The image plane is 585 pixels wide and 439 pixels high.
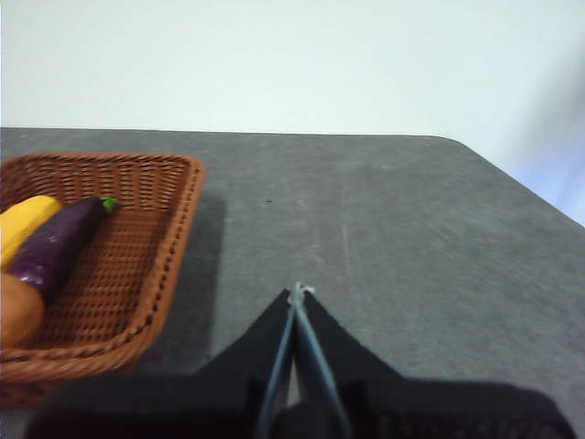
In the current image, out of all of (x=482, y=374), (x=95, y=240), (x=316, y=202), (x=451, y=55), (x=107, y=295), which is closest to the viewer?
(x=482, y=374)

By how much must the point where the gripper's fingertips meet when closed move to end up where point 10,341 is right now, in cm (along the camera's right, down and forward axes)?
(-16.2, 4.4, 9.8)

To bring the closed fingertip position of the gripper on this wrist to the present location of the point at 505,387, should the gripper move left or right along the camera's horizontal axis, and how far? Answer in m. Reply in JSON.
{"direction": "right", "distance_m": 0.029}

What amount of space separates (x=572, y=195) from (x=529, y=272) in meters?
0.625

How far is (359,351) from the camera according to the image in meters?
0.090

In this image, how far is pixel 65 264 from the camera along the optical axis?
30.4 centimetres

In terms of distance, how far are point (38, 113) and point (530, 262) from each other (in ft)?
2.442

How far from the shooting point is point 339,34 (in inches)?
26.90

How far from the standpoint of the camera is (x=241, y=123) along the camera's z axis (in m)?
0.734

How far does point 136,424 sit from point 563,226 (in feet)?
1.841

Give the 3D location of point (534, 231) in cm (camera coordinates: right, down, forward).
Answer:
(27.3, 1.6, 48.3)

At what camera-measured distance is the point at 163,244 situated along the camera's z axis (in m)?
0.294

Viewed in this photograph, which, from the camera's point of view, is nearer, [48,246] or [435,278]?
[48,246]

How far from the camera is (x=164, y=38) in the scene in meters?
0.653

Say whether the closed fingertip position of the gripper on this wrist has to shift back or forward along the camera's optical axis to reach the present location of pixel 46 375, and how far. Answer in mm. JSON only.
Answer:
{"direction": "forward", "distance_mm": 68}

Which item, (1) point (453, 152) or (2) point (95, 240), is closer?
(2) point (95, 240)

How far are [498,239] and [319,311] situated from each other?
1.352 ft

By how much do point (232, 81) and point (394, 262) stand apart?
0.451 metres

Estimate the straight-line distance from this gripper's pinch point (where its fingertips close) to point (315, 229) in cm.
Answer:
32.1

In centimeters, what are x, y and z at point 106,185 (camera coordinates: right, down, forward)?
(-19.8, -3.4, 42.5)

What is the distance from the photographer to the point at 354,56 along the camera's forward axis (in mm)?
702

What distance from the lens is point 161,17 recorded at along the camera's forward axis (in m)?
0.638

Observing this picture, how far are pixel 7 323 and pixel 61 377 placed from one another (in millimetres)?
58

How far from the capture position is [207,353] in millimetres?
290

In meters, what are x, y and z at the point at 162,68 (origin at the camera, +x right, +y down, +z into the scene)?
(-0.224, -0.244, 0.673)

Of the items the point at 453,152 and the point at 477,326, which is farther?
the point at 453,152

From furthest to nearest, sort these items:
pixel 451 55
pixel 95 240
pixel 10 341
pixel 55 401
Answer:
pixel 451 55
pixel 95 240
pixel 10 341
pixel 55 401
